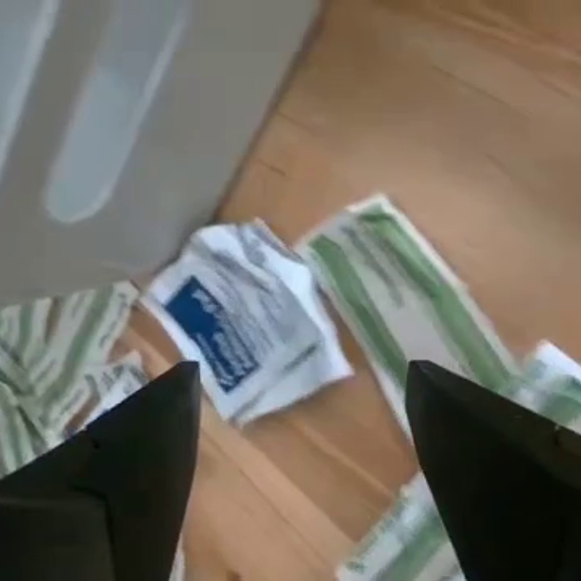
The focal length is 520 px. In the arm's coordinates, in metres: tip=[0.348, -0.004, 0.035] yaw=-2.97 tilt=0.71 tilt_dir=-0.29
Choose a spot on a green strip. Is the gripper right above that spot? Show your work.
Green strip: at (405, 307)
Going straight down, the gripper lands at: (395, 353)
Error right in the picture: about 0.003 m
Error up in the picture: about 0.013 m
Picture right, in the arm's axes = (cos(yaw), sin(yaw)) = (cos(-2.97), sin(-2.97)) = (-0.985, -0.171)
Picture up, in the arm's axes = (-sin(yaw), cos(yaw)) = (0.171, -0.985)
Move = error right * picture right + error up * picture up = 0.003 * (-0.985, -0.171) + 0.013 * (0.171, -0.985) = (-0.001, -0.013) m
Target = tip + move = (0.348, -0.004) + (-0.001, -0.013) = (0.347, -0.017) m
Length of the move = sqrt((-0.001)^2 + (-0.013)^2) = 0.013 m
Lined up (within 0.02 m)? 0.013 < 0.02, so yes
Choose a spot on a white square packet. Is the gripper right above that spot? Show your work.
White square packet: at (250, 323)
Going straight down, the gripper lands at: (395, 353)
Error right in the picture: about -0.047 m
Error up in the picture: about 0.004 m
Picture right, in the arm's axes = (cos(yaw), sin(yaw)) = (cos(-2.97), sin(-2.97)) = (-0.985, -0.171)
Picture up, in the arm's axes = (-sin(yaw), cos(yaw)) = (0.171, -0.985)
Move = error right * picture right + error up * picture up = -0.047 * (-0.985, -0.171) + 0.004 * (0.171, -0.985) = (0.047, 0.004) m
Target = tip + move = (0.348, -0.004) + (0.047, 0.004) = (0.395, 0.000) m
Length of the move = sqrt(0.047^2 + 0.004^2) = 0.047 m
Lined up (within 0.02 m)? 0.047 >= 0.02, so no
